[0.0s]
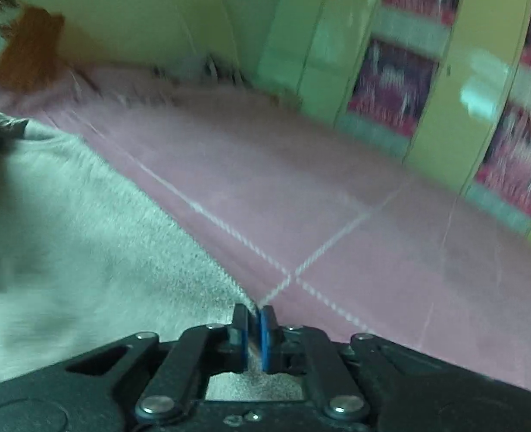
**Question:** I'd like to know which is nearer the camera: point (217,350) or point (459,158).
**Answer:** Point (217,350)

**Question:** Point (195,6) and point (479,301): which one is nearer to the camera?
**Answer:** Point (479,301)

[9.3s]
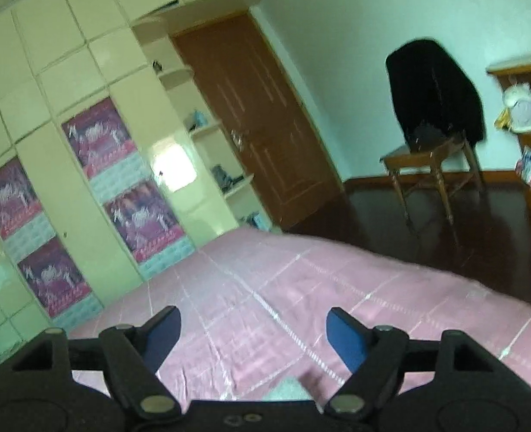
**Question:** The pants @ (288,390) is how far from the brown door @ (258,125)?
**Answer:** 2.79 m

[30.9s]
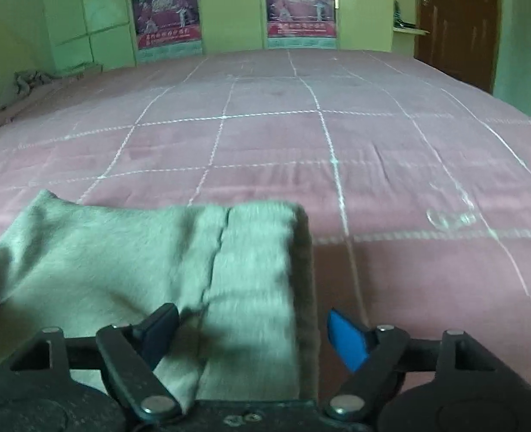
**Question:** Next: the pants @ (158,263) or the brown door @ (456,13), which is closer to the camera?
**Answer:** The pants

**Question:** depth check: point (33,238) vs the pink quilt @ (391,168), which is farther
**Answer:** The pink quilt @ (391,168)

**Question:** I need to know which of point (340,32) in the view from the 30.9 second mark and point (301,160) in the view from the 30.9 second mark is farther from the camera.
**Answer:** Point (340,32) in the view from the 30.9 second mark

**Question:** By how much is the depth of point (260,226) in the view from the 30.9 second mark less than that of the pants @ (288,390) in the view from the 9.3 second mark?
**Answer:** 0.23 m

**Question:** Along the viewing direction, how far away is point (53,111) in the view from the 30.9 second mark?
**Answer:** 0.79 m

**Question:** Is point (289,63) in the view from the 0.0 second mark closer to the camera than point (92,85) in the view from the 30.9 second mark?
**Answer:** No

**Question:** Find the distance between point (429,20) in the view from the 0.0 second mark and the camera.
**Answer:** 1.33 m

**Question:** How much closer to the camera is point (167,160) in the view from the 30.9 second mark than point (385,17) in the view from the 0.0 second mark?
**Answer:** 1.04 m

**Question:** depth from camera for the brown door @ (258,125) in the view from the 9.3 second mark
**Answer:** 2.96 m

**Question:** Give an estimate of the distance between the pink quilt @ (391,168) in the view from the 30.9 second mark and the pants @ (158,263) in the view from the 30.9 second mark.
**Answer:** 0.31 m

